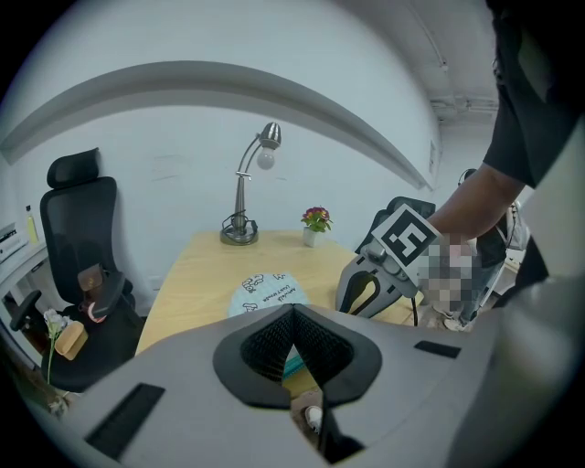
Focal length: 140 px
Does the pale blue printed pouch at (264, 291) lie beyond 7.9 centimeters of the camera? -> Yes.
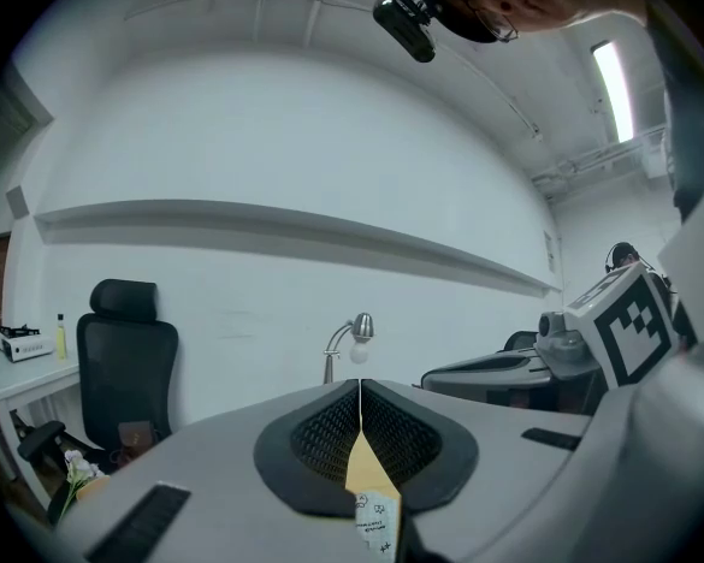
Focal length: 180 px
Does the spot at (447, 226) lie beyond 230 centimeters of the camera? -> No.
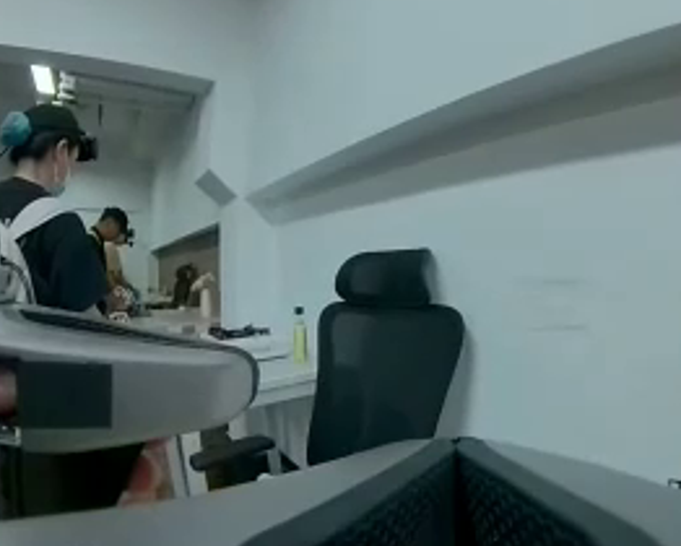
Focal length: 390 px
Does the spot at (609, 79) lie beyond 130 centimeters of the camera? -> No.
